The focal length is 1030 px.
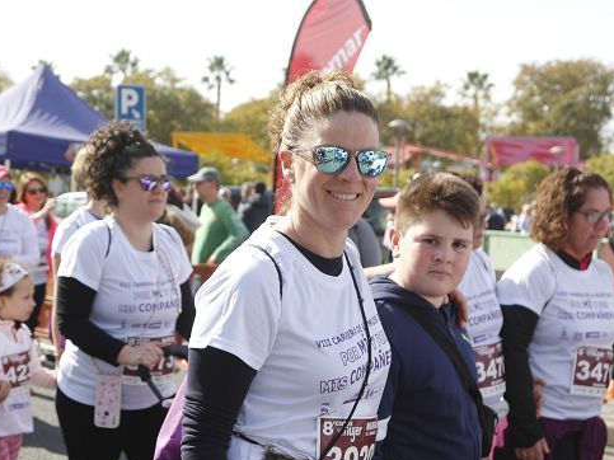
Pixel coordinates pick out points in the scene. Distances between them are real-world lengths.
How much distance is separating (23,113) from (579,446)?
13.0 meters

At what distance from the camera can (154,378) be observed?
3.96 meters

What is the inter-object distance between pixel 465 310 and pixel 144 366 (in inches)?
47.5

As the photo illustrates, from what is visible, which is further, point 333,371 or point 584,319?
point 584,319

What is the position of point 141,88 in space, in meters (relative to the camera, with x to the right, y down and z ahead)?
(-1.78, -1.52, 11.08)

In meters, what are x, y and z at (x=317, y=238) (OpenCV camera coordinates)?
(0.02, 0.02, 2.24)

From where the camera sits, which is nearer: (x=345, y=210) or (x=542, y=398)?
(x=345, y=210)

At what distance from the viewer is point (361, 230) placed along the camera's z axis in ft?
25.3

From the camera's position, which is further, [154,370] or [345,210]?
[154,370]

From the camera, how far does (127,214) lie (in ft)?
13.3

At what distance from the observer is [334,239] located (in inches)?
89.2

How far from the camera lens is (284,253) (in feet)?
7.11

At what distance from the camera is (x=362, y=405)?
7.49ft

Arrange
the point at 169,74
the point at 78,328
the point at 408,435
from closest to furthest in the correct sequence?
the point at 408,435, the point at 78,328, the point at 169,74

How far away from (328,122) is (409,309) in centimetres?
74

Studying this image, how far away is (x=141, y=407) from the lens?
395cm

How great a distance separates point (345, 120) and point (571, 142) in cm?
3654

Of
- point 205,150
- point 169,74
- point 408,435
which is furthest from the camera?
point 169,74

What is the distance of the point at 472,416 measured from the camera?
2.80 meters

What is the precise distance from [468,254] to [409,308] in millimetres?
286

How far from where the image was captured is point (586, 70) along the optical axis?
237 feet

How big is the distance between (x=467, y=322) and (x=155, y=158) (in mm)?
1387

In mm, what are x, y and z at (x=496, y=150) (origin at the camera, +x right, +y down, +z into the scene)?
(7755, -3237, 43028)
